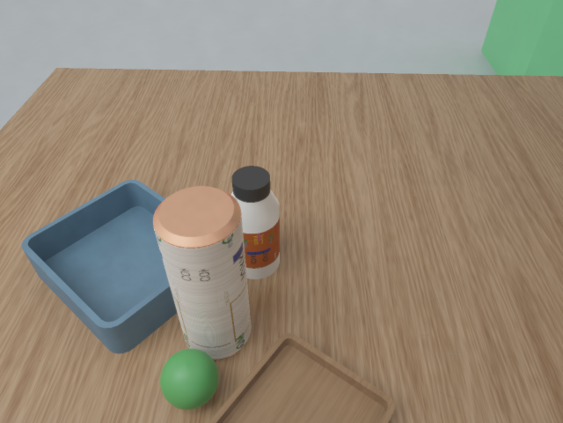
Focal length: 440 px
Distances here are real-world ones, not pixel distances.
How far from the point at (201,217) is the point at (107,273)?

7.0 inches

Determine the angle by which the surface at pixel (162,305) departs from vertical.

0 degrees

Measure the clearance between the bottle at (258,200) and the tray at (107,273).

0.3 inches

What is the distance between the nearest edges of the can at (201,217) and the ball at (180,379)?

0.2 inches

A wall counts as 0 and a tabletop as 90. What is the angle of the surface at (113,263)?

90 degrees

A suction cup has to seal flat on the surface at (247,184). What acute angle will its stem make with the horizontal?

89 degrees

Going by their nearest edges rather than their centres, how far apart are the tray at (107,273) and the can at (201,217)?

0.5 inches

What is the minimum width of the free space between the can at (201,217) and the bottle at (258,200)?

1.2 inches

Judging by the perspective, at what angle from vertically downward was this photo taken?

47 degrees

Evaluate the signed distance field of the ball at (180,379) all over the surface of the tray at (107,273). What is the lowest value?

1.7 inches

